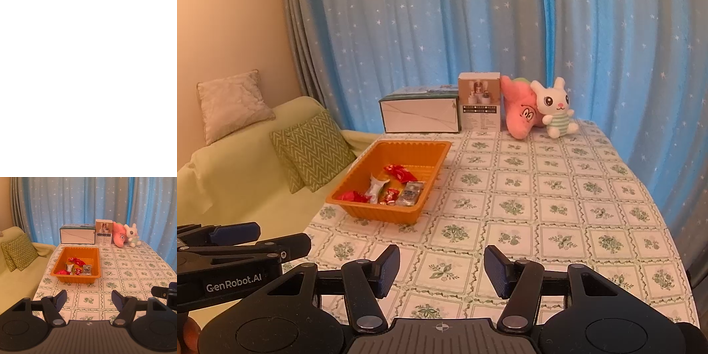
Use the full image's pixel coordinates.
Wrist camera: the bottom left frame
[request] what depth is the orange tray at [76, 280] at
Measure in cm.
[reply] About 46.0 centimeters from the camera.
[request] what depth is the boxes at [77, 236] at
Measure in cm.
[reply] About 78.6 centimeters from the camera.
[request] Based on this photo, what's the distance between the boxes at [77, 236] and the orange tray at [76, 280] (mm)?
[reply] Looks like 441 millimeters.
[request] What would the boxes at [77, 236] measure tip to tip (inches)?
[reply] My estimate is 10.7 inches.
